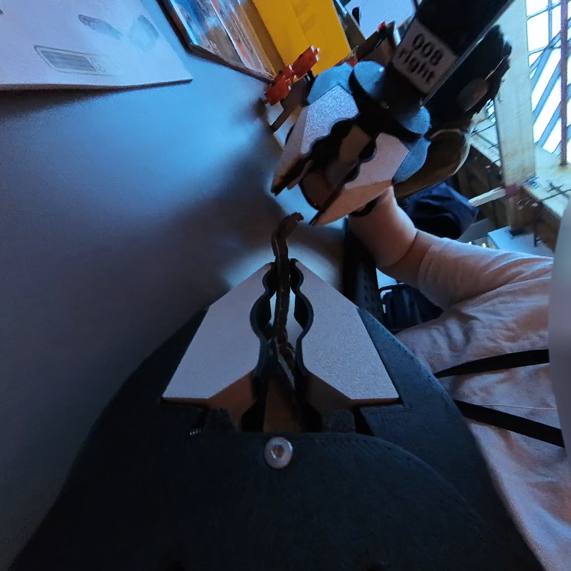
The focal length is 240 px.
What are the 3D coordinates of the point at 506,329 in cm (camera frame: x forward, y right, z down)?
(28.9, 26.7, 5.3)

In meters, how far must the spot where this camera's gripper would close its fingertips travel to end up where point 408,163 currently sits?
0.112

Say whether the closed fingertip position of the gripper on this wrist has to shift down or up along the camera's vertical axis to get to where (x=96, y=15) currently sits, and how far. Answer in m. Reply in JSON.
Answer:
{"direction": "up", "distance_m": 0.133}

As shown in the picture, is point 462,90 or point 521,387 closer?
point 521,387

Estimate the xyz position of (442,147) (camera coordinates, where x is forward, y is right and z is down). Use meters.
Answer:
(0.885, 0.579, -0.509)

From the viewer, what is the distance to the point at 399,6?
2590mm

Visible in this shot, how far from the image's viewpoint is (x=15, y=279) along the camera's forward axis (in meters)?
0.076

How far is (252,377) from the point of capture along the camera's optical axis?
70 mm

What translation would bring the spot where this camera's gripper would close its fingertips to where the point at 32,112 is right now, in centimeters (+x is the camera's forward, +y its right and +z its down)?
(-5.9, -9.8, -5.3)

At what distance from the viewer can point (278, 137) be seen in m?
0.305

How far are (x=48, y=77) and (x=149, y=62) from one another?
0.082 m

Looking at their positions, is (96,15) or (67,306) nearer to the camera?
(67,306)

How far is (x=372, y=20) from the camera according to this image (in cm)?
267.8

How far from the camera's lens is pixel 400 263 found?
1.329 ft

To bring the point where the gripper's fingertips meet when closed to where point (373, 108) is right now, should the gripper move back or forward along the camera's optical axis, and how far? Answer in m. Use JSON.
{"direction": "forward", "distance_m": 0.020}

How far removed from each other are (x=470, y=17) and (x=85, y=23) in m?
0.216

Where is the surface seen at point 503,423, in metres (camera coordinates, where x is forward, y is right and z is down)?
(0.238, 0.217, 0.137)

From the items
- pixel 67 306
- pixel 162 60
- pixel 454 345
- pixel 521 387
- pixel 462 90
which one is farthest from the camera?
pixel 462 90

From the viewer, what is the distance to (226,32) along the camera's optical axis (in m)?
0.263

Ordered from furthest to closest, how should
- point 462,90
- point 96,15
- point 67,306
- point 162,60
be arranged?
1. point 462,90
2. point 162,60
3. point 96,15
4. point 67,306

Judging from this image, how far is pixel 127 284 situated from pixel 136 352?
0.096ft

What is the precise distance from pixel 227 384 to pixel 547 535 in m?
0.304

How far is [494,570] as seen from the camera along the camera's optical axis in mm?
37

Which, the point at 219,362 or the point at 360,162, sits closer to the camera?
the point at 219,362

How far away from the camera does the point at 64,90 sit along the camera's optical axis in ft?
0.349

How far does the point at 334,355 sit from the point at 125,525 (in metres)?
0.059

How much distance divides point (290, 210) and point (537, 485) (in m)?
0.341
